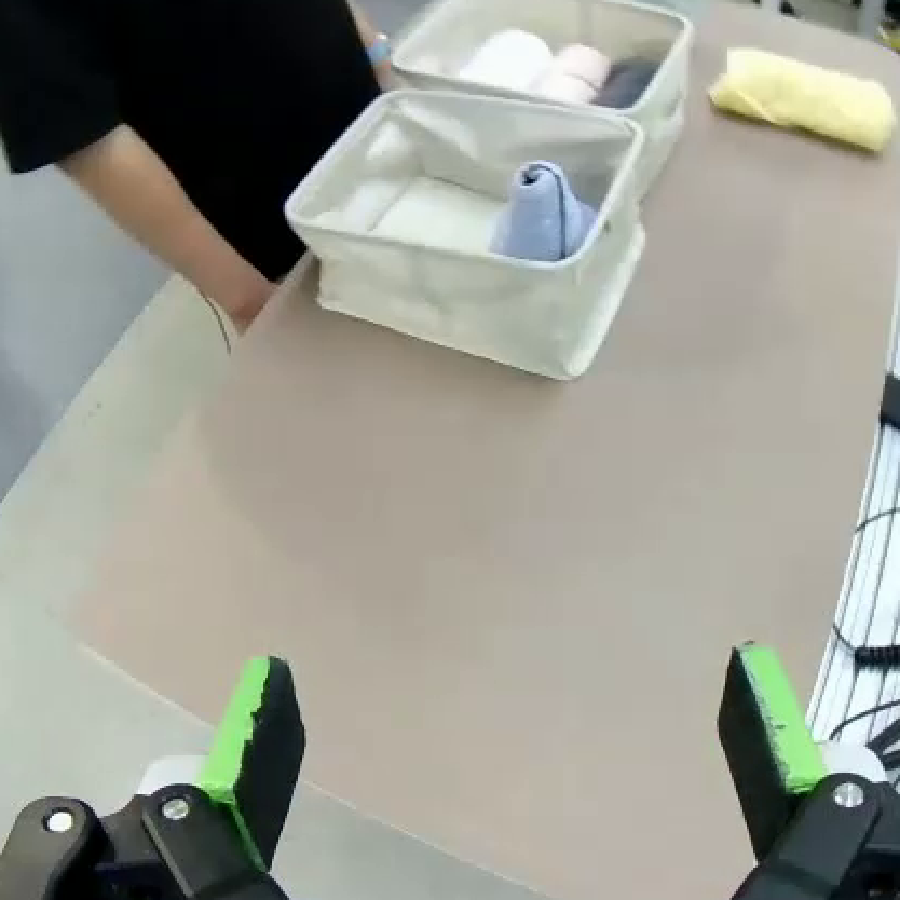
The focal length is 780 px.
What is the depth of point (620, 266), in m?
0.74
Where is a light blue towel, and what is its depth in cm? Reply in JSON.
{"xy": [544, 225], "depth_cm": 56.2}
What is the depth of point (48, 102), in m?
0.57
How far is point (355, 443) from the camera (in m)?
0.67
